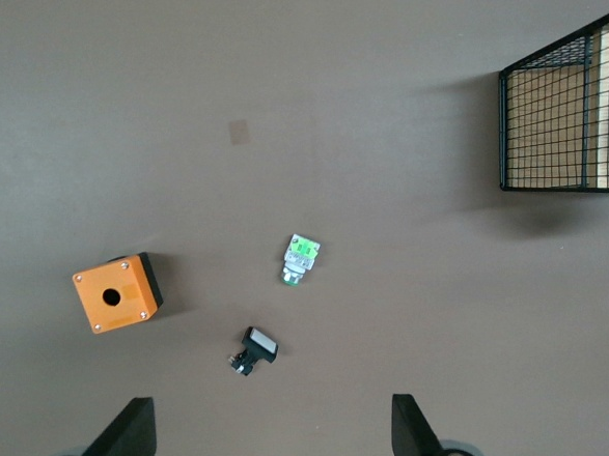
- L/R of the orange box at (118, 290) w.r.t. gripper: Left.
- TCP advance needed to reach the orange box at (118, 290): 0.315m.
